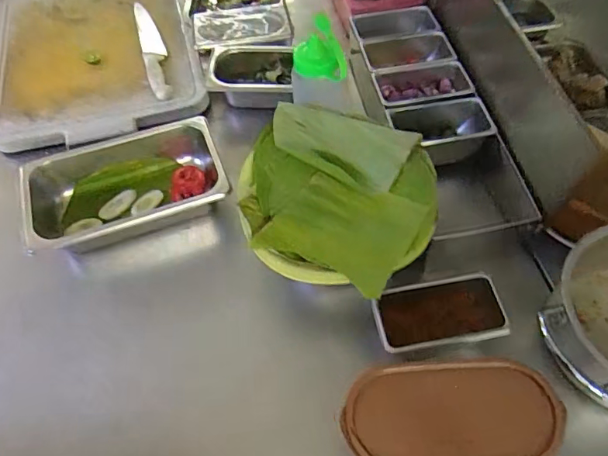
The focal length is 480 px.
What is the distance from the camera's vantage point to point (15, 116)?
30.38 inches

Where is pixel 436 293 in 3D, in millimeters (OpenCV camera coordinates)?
(155, 77, 564)

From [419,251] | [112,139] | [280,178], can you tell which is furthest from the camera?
[112,139]

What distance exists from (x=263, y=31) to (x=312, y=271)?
468 mm

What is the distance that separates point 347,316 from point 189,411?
218mm

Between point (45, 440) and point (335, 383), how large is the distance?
1.074 feet

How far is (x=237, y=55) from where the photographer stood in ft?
2.634

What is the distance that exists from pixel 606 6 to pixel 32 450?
134.6 centimetres

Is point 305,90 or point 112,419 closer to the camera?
point 112,419

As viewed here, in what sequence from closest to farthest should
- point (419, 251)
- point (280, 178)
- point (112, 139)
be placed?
1. point (419, 251)
2. point (280, 178)
3. point (112, 139)

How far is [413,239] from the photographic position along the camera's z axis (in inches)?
21.35

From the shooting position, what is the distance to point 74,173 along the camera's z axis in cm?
68.8

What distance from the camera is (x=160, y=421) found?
56.2 centimetres

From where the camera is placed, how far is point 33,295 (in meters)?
0.646

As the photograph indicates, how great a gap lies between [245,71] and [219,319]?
1.405 ft

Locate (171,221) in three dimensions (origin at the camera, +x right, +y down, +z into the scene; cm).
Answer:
(-18.6, -0.9, 68.3)

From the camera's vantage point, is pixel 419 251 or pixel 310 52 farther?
pixel 310 52

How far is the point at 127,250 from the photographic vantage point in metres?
0.682

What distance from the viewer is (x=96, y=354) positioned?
600 mm

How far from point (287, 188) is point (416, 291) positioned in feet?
0.648

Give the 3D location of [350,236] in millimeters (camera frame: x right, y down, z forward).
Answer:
(54, 9, 553)

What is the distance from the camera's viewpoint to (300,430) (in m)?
0.550

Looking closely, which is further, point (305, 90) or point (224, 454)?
point (305, 90)
